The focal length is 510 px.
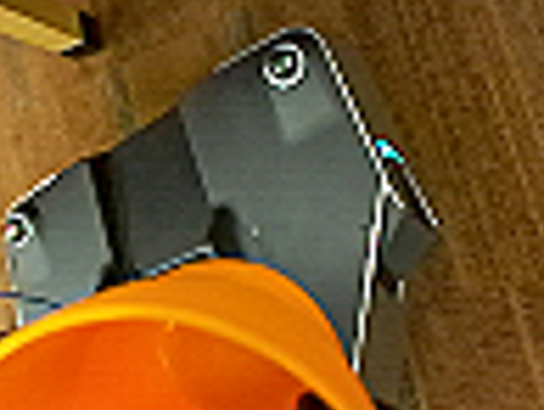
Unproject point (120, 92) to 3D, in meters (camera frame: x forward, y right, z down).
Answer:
(1.101, -0.332, -0.247)

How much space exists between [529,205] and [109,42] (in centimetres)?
89.9

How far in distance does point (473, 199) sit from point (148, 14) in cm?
75.1

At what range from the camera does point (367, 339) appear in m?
0.58

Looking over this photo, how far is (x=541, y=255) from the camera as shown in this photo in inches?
30.47

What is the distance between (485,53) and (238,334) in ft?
2.64

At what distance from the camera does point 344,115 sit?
60.1 cm

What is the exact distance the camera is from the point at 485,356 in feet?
2.65

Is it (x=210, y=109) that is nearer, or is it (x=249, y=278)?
(x=249, y=278)

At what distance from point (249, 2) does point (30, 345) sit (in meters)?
0.94

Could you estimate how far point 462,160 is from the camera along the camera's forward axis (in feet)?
2.67

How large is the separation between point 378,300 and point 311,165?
0.18 m

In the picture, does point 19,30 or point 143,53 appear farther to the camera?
point 143,53

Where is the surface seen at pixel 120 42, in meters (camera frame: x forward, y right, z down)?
(1.098, -0.333, -0.359)

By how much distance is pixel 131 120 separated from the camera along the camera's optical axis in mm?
1089

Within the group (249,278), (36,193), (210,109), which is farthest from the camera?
(36,193)

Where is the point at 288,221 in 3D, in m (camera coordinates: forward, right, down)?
(0.623, 0.020, 0.020)

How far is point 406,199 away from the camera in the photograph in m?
0.61

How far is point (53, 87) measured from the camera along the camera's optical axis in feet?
3.88

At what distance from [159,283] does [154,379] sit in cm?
4.9

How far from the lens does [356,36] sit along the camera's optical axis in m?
0.88

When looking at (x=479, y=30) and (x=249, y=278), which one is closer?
(x=249, y=278)

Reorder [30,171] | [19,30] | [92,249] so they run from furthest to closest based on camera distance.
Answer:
[30,171] > [19,30] > [92,249]
